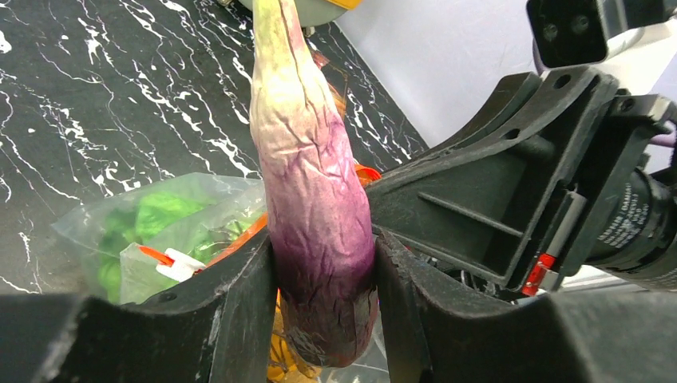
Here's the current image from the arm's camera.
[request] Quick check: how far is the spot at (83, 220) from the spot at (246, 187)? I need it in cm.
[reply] 16.8 centimeters
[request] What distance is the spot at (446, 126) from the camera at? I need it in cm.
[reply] 71.8 centimeters
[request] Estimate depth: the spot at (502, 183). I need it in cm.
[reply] 15.6 centimeters
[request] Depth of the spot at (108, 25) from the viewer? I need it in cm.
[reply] 41.5 centimeters
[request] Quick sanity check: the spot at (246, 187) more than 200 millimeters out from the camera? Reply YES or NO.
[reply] YES
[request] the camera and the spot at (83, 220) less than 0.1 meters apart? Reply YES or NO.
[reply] NO
